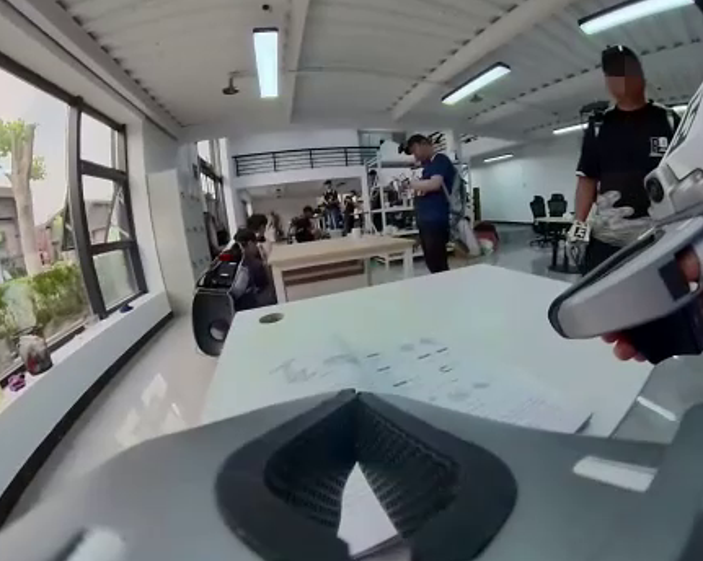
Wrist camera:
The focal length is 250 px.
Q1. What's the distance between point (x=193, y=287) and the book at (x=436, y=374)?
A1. The segment joining point (x=193, y=287) and the book at (x=436, y=374) has a length of 3.33m.

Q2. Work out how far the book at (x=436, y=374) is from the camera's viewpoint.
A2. The distance between the lens and the book at (x=436, y=374) is 0.29m.

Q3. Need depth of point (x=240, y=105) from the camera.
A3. The camera sees point (x=240, y=105) at a depth of 3.09m.

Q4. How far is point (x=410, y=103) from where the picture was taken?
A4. The range from the camera to point (x=410, y=103) is 3.50m.

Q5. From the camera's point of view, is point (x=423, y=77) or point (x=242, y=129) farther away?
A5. Of point (x=242, y=129) and point (x=423, y=77), the camera is farther from point (x=242, y=129).

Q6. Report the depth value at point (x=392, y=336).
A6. The distance from the camera to point (x=392, y=336) is 0.40m.

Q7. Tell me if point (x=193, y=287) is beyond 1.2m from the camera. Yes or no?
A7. Yes.

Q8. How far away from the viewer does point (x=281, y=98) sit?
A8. In camera coordinates, point (x=281, y=98) has a depth of 2.97m.

